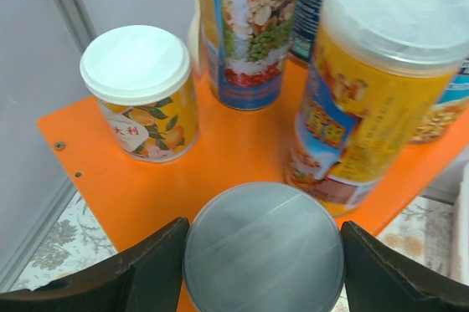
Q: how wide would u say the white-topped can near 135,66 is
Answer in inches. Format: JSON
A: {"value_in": 2.5}
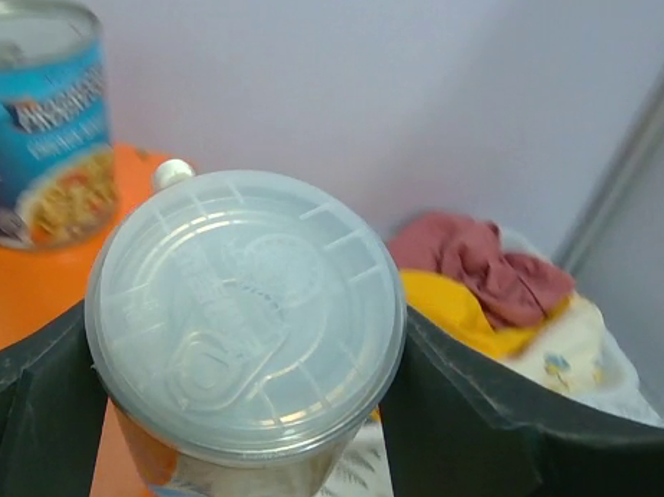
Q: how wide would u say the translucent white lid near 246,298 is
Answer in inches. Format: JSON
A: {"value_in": 2.5}
